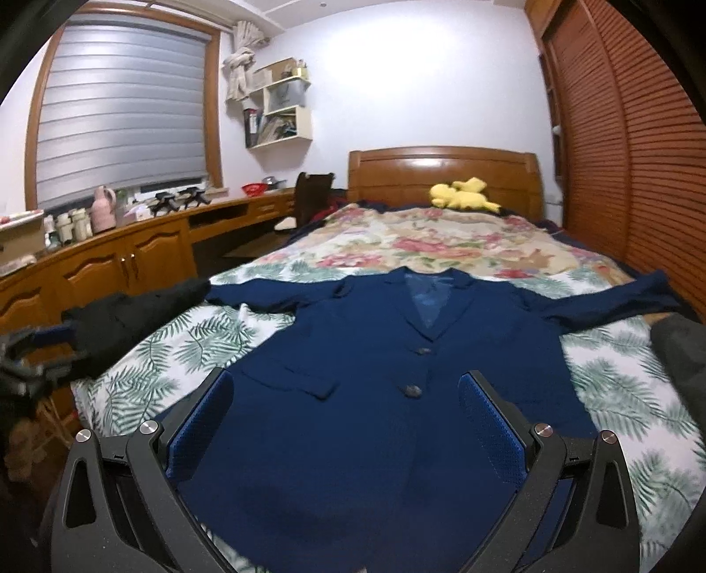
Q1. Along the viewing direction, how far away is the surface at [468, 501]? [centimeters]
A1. About 15.3cm.

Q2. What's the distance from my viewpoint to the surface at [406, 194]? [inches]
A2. 72.8in.

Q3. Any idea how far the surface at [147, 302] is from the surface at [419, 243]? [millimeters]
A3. About 1013mm, straight-line.

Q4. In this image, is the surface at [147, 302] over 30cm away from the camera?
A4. Yes

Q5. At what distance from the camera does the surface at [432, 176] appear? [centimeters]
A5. It's about 176.7cm away.

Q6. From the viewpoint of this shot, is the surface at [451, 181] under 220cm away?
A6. Yes

